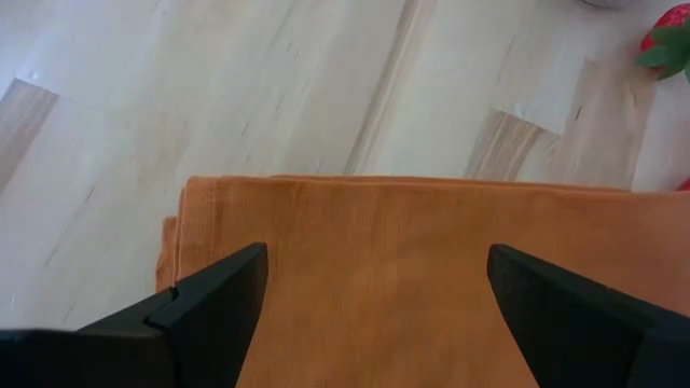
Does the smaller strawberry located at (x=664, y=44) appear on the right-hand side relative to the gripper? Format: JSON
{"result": true}
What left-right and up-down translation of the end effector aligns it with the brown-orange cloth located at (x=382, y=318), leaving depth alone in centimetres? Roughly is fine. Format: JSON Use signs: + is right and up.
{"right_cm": 1, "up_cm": -5}
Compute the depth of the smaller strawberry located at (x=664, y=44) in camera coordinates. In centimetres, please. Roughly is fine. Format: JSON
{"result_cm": 18}
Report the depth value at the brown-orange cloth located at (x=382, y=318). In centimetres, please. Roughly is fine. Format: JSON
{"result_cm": 16}
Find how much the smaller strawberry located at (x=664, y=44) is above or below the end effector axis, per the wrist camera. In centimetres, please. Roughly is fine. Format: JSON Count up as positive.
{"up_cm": 7}
